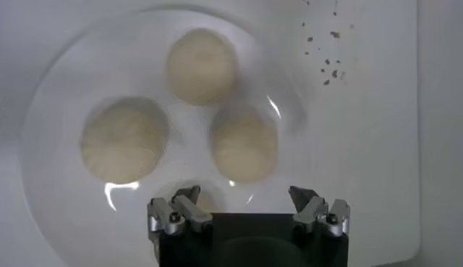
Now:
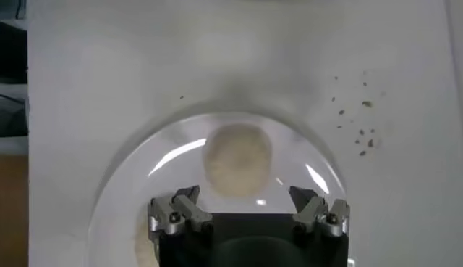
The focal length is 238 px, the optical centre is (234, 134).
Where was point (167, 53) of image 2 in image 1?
out of view
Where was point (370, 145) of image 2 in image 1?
[336, 76]
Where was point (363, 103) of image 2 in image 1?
[331, 33]
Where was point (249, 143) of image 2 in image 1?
[214, 55]
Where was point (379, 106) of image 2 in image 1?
[347, 38]
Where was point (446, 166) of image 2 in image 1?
[401, 103]
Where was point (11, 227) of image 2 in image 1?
out of view
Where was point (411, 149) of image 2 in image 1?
[372, 85]
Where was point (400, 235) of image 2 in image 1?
[354, 164]
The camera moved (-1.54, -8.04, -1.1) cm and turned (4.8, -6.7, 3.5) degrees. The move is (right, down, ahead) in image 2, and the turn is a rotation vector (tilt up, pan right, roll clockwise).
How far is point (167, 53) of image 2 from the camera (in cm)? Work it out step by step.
Match in image 1: out of view, so can't triangulate
Depth ≈ 31.5 cm
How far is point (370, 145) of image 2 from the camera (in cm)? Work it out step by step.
Match in image 1: (336, 76)
Lens distortion: small
With the camera's turn undone = (336, 76) rotated by (-4.8, 6.7, -3.5) degrees = (365, 87)
Shift in y = 87 - 145 = -58 px
Pixels from centre = 87 - 134 = -47 px
Depth = (focal length · move down - pixels from centre · move ahead) / shift = (238 · (-8.04) - (-47) · (-1.1)) / (-58) = (-1913.52 - 51.7) / (-58) = -1965.22 / (-58) = 33.9 cm
